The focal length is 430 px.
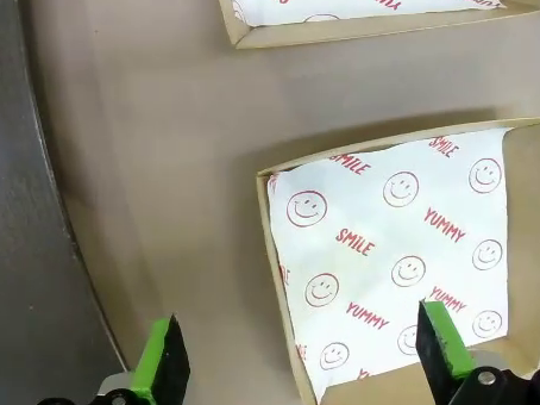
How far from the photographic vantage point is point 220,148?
18.7 cm

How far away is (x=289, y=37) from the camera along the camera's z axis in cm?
16.0

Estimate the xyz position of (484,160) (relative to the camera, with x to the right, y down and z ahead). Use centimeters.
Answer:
(10.5, -2.0, 19.2)

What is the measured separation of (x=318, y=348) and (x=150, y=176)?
0.121 m

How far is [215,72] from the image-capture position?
0.177m

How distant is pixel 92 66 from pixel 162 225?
0.080m

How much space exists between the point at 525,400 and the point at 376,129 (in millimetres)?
132

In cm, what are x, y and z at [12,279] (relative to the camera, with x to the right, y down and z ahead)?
(-13.9, 4.2, 20.1)

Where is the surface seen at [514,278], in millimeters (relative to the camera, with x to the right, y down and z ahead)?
(133, 43, 208)

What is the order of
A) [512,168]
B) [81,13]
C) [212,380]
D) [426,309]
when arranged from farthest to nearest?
[212,380], [512,168], [81,13], [426,309]

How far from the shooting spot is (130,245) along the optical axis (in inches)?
7.85

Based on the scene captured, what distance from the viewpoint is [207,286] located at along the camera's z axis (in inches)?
8.13

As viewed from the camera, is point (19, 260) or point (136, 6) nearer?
point (136, 6)

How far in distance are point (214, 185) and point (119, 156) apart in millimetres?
46

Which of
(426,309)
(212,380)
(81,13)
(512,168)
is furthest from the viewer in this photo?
(212,380)

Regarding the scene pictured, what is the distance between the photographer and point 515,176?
188 mm

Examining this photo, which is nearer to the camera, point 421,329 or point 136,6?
point 421,329

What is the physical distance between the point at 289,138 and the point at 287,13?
0.178 feet

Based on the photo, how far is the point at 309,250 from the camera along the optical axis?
20.0cm

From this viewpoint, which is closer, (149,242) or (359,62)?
(359,62)

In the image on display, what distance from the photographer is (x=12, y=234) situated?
0.193m

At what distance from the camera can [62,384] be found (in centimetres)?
22.2

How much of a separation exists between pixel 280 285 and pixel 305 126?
0.227 feet
